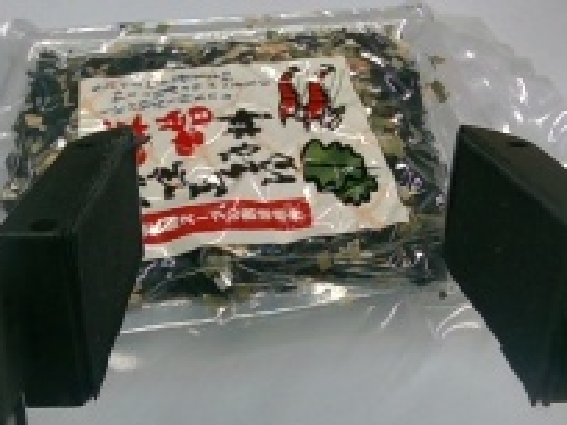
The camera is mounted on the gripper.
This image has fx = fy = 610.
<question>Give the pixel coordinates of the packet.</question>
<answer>(226, 129)</answer>
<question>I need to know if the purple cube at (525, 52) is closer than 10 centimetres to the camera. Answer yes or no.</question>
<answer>Not in the image</answer>
